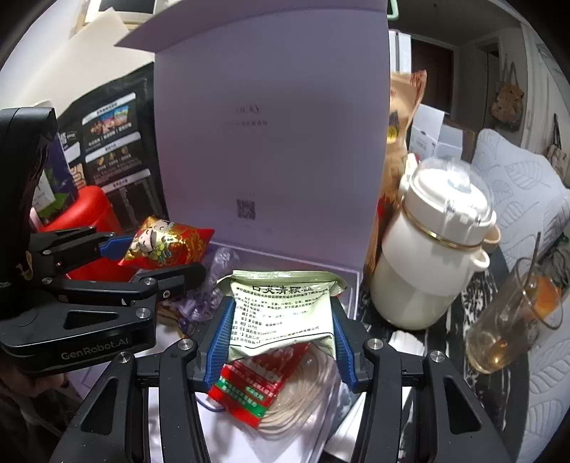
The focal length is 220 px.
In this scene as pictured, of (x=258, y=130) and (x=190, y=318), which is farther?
(x=190, y=318)

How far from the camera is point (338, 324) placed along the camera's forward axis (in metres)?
0.091

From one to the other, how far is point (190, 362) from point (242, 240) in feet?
0.512

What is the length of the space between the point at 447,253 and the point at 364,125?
0.107m

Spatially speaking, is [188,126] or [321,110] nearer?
[321,110]

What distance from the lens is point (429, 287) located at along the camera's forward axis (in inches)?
5.53

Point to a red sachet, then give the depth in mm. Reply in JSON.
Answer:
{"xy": [257, 388], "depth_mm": 132}

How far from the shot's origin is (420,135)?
49.9 cm

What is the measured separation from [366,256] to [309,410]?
13.2cm

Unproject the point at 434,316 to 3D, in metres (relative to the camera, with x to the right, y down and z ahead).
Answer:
(0.149, 0.072, 0.167)

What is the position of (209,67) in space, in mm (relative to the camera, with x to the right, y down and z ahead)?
(-60, -147, 133)

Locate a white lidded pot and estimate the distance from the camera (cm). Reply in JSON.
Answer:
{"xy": [435, 256], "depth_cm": 13.0}

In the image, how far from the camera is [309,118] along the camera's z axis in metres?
0.137

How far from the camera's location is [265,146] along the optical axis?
0.158 metres

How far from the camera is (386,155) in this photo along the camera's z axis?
0.455 feet

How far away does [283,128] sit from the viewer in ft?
0.482

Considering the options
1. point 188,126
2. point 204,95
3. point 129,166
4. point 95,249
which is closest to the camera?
point 95,249

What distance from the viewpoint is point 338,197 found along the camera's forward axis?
0.529ft

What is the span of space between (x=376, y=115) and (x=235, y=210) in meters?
0.145

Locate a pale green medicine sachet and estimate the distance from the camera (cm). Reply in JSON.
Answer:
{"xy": [281, 306], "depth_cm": 10.4}
